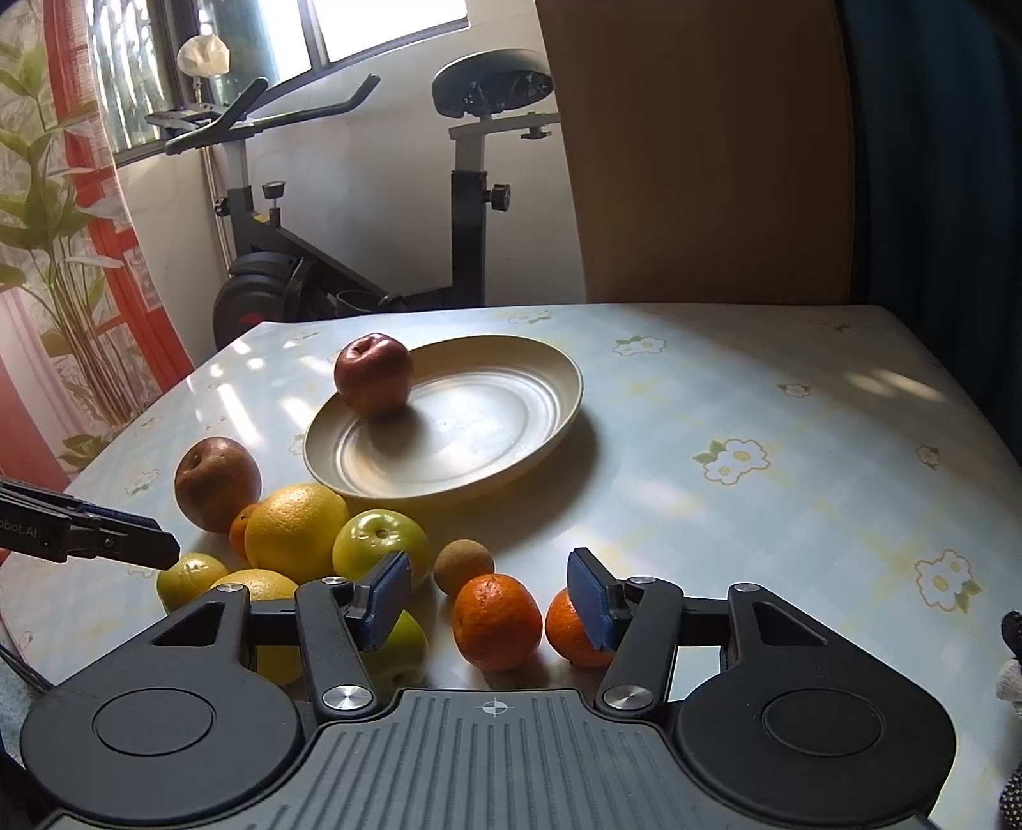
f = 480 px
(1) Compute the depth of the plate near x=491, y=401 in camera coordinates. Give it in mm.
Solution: 354 mm
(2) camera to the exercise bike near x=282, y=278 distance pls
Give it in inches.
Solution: 39.6 in
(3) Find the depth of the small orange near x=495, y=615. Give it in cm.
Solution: 17.4 cm
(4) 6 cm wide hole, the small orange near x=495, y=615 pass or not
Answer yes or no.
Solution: yes
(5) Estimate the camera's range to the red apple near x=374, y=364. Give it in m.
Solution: 0.332 m
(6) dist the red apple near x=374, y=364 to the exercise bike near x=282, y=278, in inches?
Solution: 33.9 in
